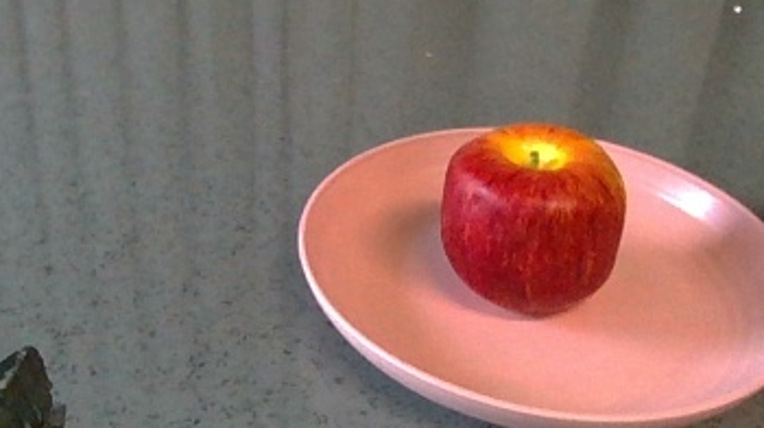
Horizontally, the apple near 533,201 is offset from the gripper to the right.
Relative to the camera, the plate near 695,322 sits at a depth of 33cm.
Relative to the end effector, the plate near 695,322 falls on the right.
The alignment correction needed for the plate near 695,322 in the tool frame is 14cm to the right and 15cm down.
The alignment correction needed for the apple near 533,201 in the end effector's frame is 6cm to the right and 9cm down.
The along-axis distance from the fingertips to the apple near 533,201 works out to 18cm.
